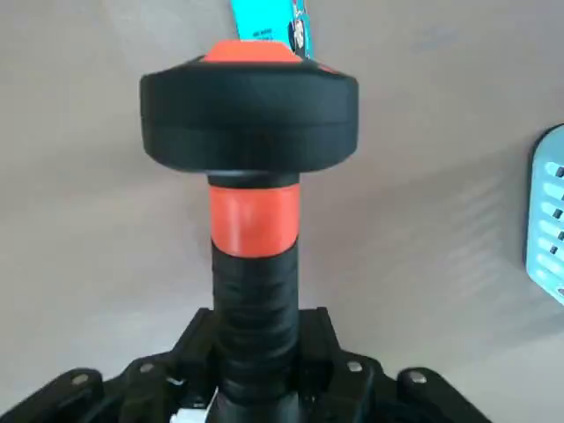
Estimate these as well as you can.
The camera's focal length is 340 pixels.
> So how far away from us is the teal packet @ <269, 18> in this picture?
8.7 inches
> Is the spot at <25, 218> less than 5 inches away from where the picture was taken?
no
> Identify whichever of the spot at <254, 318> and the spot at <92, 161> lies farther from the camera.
the spot at <92, 161>
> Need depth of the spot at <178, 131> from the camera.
2.9 inches
